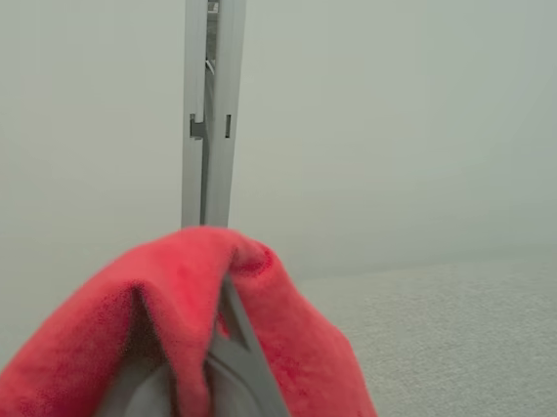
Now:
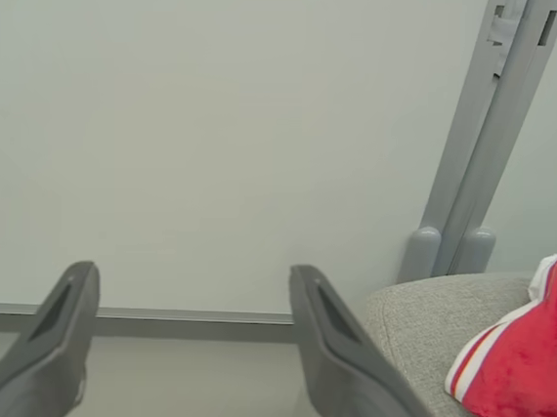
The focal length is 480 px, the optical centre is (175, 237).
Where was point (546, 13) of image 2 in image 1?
[225, 116]
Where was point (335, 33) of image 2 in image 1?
[81, 138]
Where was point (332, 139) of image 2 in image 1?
[96, 216]
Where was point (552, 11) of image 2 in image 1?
[228, 115]
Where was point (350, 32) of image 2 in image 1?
[91, 137]
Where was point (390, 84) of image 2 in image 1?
[130, 171]
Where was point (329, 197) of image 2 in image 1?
[104, 261]
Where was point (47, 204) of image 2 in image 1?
out of view
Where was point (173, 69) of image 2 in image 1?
out of view
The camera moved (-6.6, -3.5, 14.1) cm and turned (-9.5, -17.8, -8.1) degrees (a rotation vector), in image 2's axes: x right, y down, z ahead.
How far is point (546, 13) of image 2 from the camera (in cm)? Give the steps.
In image 1: (225, 116)
Lens distortion: too large to triangulate
Depth: about 47.7 cm
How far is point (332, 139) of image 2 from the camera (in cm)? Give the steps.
In image 1: (96, 216)
Lens distortion: small
With the camera's turn undone = (96, 216) rotated by (9.5, 17.8, 8.1) degrees = (256, 134)
Shift in x = 256 - 332 = -76 px
Pixels from centre = 256 - 175 = 81 px
Depth = (focal length * move right - pixels from centre * move ahead) / shift = (480 * (-6.6) - 81 * 14.1) / (-76) = (-3168 - 1142.1) / (-76) = -4310.1 / (-76) = 56.7 cm
